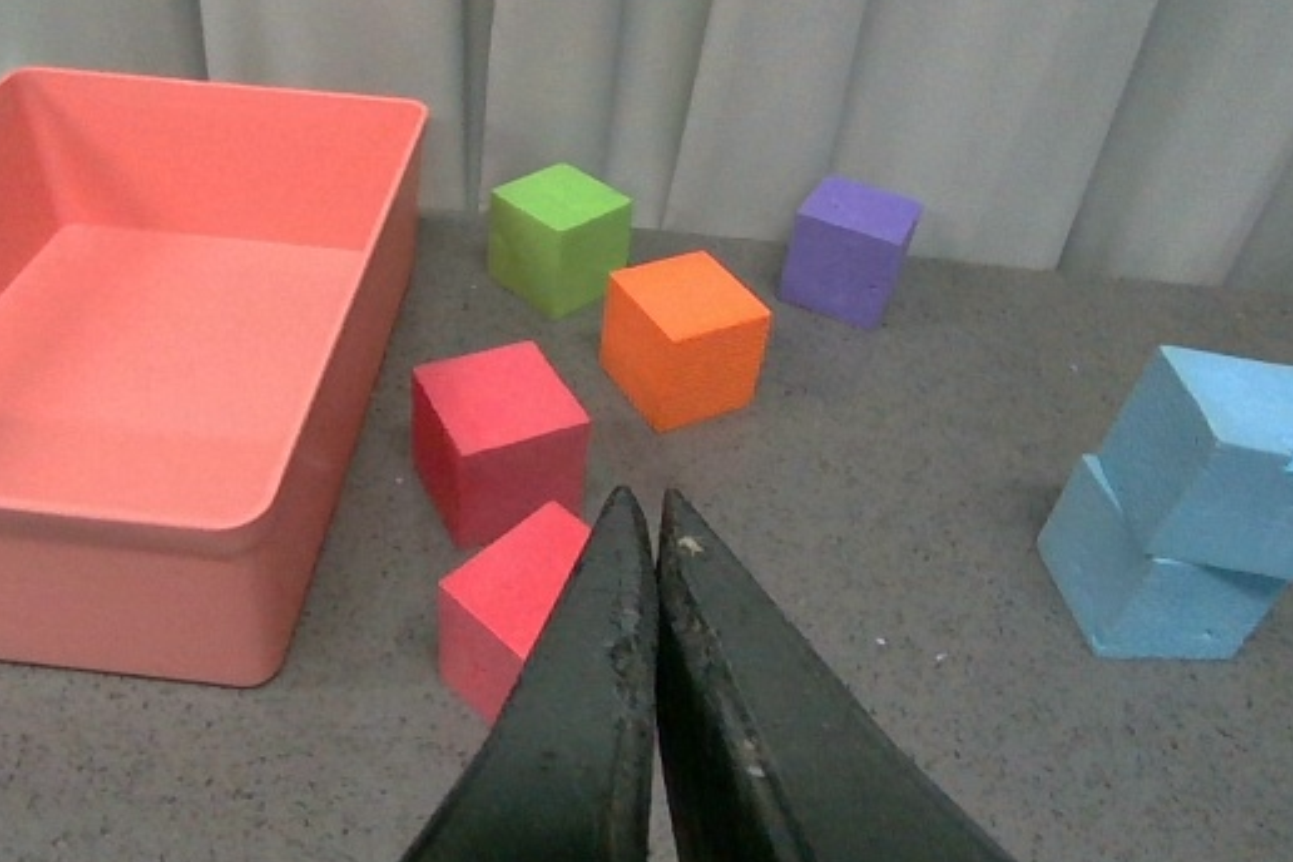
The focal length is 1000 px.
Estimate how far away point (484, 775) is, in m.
0.063
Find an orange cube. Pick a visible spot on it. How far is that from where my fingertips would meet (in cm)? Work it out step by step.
Where the fingertips would meet: pixel (641, 524), depth ~ 10.2 cm
Orange cube: pixel (682, 327), depth ~ 48.1 cm
Ahead = object depth - fingertip depth = 48.1 - 10.2 = 37.9 cm
Right of the fingertips ~ 5.8 cm
Down from the fingertips ~ -2.6 cm
Total distance = sqrt(ahead**2 + right**2 + down**2) = sqrt(37.9**2 + 5.8**2 + (-2.6)**2) = 38.4 cm
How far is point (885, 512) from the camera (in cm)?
47.4
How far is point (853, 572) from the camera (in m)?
0.442
